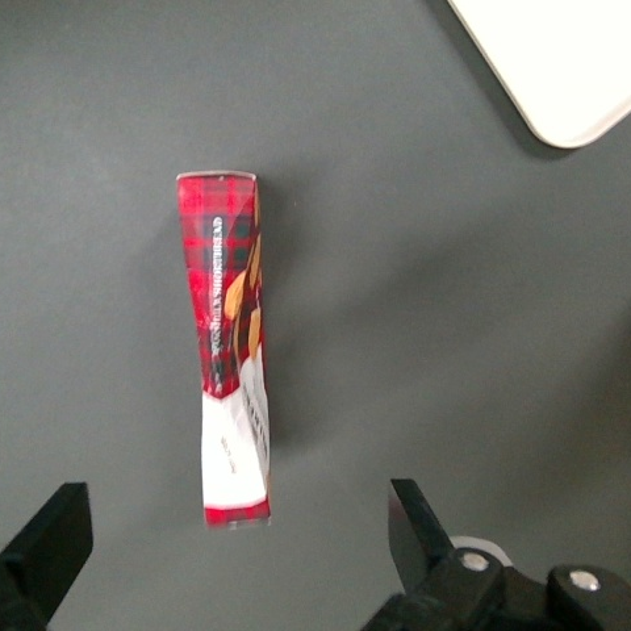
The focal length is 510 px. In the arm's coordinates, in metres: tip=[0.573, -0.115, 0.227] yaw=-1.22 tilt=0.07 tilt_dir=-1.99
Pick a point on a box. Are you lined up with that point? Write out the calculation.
Box: pixel (230, 350)
Where the gripper would land: (239, 366)
Offset right in the picture: about -0.004 m
Offset up in the picture: about 0.011 m
Picture right, in the arm's axes = (cos(yaw), sin(yaw)) = (cos(-1.22), sin(-1.22)) = (0.344, -0.939)
Picture up, in the arm's axes = (-sin(yaw), cos(yaw)) = (0.939, 0.344)
Move = offset right * picture right + offset up * picture up = -0.004 * (0.344, -0.939) + 0.011 * (0.939, 0.344) = (0.009, 0.008) m
Goal = tip + move = (0.573, -0.115) + (0.009, 0.008) = (0.582, -0.107) m
Distance to move = sqrt(0.009^2 + 0.008^2) = 0.012 m
Lined up (within 0.02 m)? 0.012 < 0.02, so yes
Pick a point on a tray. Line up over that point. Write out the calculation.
Tray: pixel (585, 59)
Where the gripper would land: (239, 366)
Offset right in the picture: about 0.241 m
Offset up in the picture: about 0.187 m
Picture right, in the arm's axes = (cos(yaw), sin(yaw)) = (cos(-1.22), sin(-1.22)) = (0.344, -0.939)
Picture up, in the arm's axes = (-sin(yaw), cos(yaw)) = (0.939, 0.344)
Move = offset right * picture right + offset up * picture up = 0.241 * (0.344, -0.939) + 0.187 * (0.939, 0.344) = (0.258, -0.162) m
Goal = tip + move = (0.573, -0.115) + (0.258, -0.162) = (0.831, -0.277) m
Distance to move = sqrt(0.258^2 + (-0.162)^2) = 0.305 m
Lined up before moving (within 0.02 m)? 0.305 >= 0.02, so no
